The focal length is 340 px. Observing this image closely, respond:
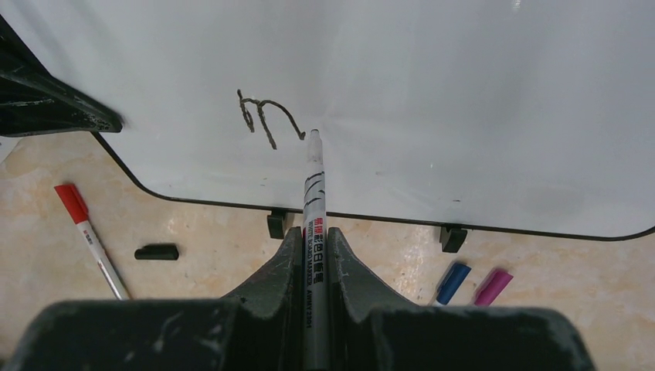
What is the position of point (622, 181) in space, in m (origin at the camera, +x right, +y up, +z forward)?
(0.191, 0.004, 0.214)

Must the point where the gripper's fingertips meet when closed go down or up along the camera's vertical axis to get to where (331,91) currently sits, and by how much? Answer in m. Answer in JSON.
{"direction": "up", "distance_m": 0.072}

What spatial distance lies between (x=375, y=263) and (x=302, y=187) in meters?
0.110

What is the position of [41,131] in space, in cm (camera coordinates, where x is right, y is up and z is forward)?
(-18.4, 3.6, 21.1)

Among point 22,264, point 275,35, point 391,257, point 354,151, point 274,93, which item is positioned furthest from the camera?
point 22,264

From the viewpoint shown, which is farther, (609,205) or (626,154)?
(609,205)

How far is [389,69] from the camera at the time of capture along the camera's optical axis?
6.47 inches

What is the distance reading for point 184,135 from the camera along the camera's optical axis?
0.223 meters

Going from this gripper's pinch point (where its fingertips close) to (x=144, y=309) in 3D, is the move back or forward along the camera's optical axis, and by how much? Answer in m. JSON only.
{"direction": "back", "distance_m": 0.115}

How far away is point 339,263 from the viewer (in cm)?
9.8

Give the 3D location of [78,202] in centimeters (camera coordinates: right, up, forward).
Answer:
(-24.6, -1.4, 32.6)

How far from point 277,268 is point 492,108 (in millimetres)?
146

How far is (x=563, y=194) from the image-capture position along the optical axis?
231 mm

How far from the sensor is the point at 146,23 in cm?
15.8

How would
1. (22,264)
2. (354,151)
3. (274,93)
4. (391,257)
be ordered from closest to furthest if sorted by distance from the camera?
(274,93), (354,151), (391,257), (22,264)

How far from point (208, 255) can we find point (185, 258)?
0.025 metres

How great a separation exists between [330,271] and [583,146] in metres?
0.183

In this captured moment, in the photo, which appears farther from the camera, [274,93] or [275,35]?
[274,93]

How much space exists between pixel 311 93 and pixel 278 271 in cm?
11.7

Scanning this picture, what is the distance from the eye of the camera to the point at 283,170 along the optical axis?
0.245 metres

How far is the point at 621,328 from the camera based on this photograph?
30.3 centimetres

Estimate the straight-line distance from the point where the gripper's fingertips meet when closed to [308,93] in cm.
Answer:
7.9

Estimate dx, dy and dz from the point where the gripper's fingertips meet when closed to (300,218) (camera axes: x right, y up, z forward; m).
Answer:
(-0.022, -0.008, 0.164)

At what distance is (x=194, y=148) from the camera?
0.234 metres

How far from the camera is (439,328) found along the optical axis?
1.31 inches

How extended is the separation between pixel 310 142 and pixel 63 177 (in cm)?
29.1

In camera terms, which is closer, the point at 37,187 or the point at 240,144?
the point at 240,144
